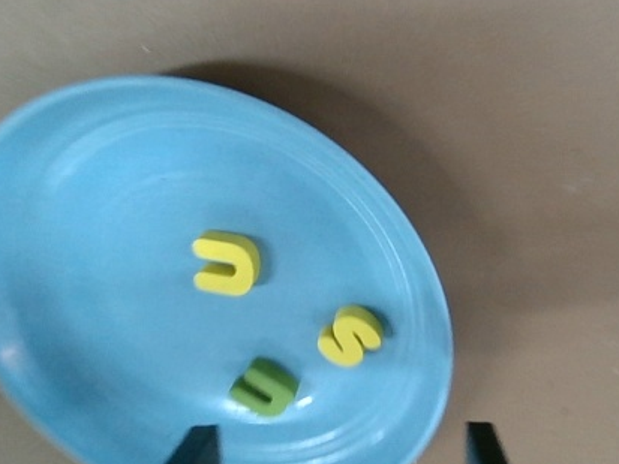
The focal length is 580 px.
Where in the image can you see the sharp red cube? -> I can't see the sharp red cube here.
Distance, point [510, 258] to the blue plate at [77, 192], in mm? Reply in plain English. -> Taking depth into account, point [510, 258] and the blue plate at [77, 192] are 166mm apart.
Point [328, 32] from point [122, 47], distance, in mm? Reply in plain English. -> The segment joining point [328, 32] and point [122, 47] has a length of 75mm.
